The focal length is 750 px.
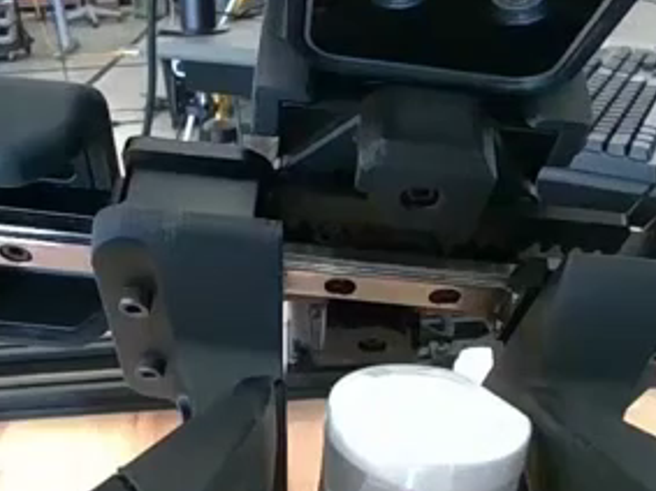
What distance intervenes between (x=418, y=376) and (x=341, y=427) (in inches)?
0.65

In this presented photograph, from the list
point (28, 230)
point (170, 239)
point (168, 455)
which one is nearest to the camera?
point (168, 455)

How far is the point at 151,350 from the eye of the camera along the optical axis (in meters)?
0.133

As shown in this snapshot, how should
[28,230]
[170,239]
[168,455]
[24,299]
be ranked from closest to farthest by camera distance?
[168,455], [170,239], [28,230], [24,299]

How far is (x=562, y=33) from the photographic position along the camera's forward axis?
0.383 feet

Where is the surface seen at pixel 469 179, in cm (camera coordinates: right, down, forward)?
(2.3, -1.1, 12.5)

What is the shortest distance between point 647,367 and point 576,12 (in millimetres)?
60

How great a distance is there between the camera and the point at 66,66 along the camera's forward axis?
4.979m

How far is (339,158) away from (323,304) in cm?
3.1

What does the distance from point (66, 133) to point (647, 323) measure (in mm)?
97

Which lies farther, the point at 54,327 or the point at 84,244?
the point at 54,327

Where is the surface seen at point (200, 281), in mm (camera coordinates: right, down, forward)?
(-19, 5, 113)

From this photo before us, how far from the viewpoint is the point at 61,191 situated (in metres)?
0.134

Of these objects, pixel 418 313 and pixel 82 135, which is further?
pixel 418 313

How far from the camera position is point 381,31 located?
0.119 m

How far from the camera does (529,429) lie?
0.311ft

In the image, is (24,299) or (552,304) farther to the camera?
(24,299)

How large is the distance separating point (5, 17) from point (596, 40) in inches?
229.17

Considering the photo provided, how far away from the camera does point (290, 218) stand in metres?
0.137

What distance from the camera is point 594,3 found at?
0.359 feet

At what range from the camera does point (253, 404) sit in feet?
0.317

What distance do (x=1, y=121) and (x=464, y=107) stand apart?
7.6 cm

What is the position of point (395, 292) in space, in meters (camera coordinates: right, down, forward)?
(0.013, 0.009, 0.141)
